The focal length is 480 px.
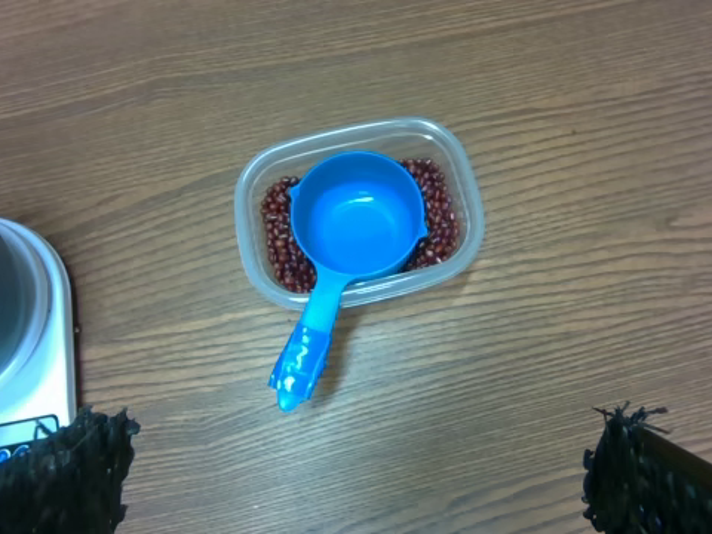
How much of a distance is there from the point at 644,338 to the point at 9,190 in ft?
1.731

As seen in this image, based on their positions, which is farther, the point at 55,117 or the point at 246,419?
the point at 55,117

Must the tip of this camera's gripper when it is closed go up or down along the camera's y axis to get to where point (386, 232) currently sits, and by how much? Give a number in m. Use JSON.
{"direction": "up", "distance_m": 0.060}

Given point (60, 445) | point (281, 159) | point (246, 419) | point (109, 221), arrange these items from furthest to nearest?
point (109, 221), point (246, 419), point (281, 159), point (60, 445)

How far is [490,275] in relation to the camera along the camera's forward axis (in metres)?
0.374

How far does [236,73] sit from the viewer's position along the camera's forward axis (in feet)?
1.398

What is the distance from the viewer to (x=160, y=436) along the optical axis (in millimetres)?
358

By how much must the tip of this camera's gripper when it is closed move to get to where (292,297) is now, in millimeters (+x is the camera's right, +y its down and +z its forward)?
(-41, -16, 207)

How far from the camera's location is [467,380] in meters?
0.357

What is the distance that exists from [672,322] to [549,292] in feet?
0.313

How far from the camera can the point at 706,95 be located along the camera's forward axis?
0.402m

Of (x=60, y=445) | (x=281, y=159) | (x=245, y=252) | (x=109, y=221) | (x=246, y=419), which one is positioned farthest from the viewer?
(x=109, y=221)

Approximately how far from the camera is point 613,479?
3.50 inches

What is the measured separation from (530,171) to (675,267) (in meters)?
0.136

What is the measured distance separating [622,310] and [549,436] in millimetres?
112

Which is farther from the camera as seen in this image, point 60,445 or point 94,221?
point 94,221

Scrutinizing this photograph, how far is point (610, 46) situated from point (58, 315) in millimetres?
505

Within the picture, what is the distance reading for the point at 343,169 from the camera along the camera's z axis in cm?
33.6

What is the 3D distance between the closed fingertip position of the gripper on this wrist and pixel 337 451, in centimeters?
27.4

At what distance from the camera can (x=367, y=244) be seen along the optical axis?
357 mm

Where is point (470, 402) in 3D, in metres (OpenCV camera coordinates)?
(0.085, 0.100, 0.354)

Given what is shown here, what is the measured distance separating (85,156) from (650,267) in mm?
474

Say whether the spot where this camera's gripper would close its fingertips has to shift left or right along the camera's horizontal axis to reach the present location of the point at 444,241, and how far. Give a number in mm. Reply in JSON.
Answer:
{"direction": "right", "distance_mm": 59}

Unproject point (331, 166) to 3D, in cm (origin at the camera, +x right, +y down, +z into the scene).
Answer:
(-1.6, -6.8, 32.9)

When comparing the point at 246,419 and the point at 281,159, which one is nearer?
the point at 281,159

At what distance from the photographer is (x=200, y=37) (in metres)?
0.436

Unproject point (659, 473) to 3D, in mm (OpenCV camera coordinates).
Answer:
(49, 33, 75)
